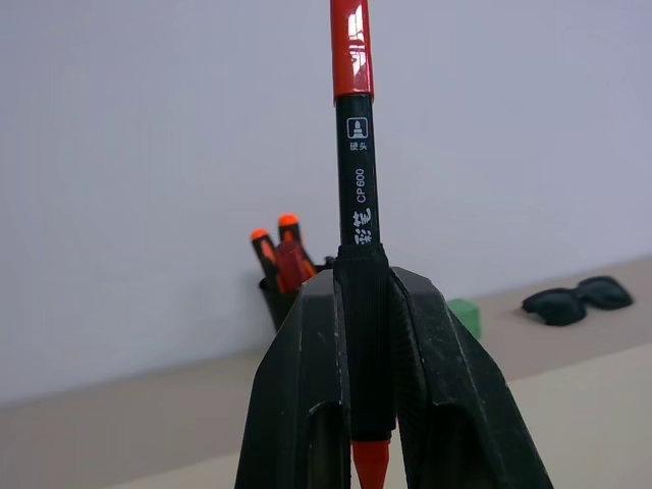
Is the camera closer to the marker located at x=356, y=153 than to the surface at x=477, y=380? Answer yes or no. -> No
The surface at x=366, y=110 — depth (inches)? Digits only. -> 3.9
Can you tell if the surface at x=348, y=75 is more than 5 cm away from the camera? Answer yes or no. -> Yes
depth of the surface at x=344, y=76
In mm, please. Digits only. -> 100
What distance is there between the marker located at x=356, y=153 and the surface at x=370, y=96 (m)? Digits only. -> 0.016
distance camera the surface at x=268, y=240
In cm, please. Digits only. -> 47.3
